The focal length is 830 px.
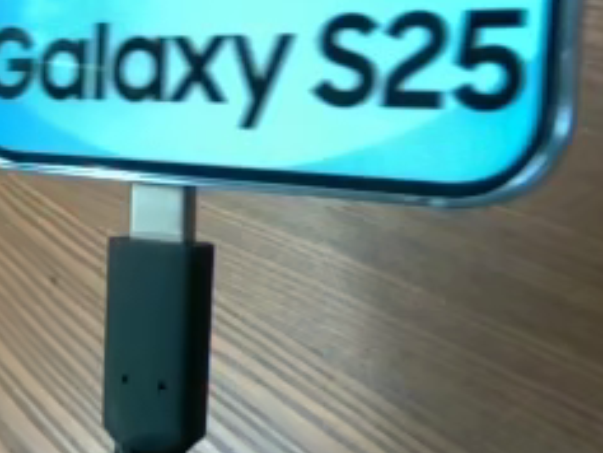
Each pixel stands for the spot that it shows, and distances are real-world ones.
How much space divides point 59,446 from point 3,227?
0.395ft

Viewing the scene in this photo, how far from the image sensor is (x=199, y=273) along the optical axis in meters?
0.094

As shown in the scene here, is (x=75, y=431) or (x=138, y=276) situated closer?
(x=138, y=276)

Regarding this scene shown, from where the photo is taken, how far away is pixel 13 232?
0.414 meters

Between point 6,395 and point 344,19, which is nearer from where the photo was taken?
point 344,19

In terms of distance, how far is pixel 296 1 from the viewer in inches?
3.22

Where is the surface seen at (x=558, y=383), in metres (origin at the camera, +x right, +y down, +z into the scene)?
(0.074, 0.046, 0.264)

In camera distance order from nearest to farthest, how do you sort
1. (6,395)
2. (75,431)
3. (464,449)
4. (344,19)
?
(344,19)
(464,449)
(75,431)
(6,395)

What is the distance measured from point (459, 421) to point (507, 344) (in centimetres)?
2.9

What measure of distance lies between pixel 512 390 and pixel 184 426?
19.4 cm

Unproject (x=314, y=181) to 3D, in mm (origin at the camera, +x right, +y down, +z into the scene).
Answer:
(1, -4, 83)

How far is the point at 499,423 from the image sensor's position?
27.1 cm

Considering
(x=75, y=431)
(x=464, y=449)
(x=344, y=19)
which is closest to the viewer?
(x=344, y=19)

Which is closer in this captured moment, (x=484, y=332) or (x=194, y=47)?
(x=194, y=47)

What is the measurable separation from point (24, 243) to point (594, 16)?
0.279m

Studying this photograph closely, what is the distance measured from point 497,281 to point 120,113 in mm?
205

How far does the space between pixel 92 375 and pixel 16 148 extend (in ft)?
0.951

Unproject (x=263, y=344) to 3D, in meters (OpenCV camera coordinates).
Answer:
(-0.016, 0.045, 0.322)

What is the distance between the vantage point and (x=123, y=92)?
0.296ft

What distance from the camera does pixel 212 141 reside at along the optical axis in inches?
3.40

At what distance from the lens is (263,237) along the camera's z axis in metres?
0.328

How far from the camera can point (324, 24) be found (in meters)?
0.081

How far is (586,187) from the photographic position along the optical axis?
0.876ft
